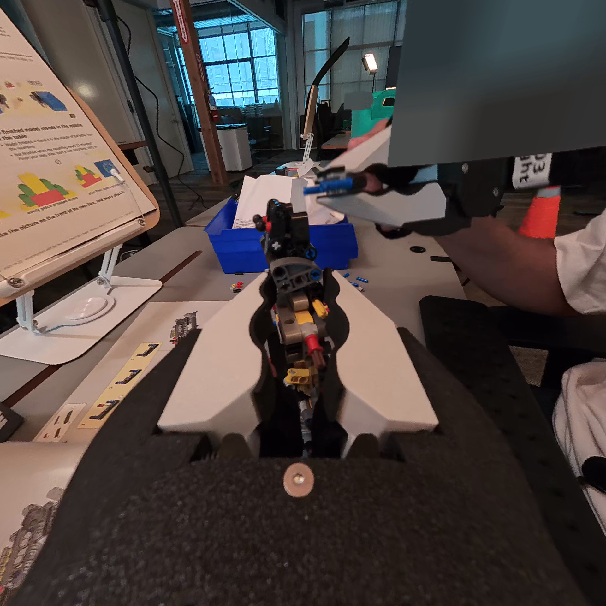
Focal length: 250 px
Operator: Estimate the camera's range to the blue bin at (242, 246).
Robot: 49.9 cm.
Operator: Where along the depth axis is the half-built lego model at (295, 314), counting from the camera?
Robot: 13.3 cm.
Operator: Next: pixel (575, 332) or pixel (251, 429), which is closer to the camera?
Robot: Pixel (251, 429).
Operator: What's the depth to pixel (3, 323)?
Robot: 145.0 cm.
Operator: Need depth of pixel (210, 161) from the camera.
Robot: 416.3 cm.
Operator: What is the direct line distance between the half-built lego model at (295, 314) and the blue bin at (242, 246)?
Robot: 40.1 cm.
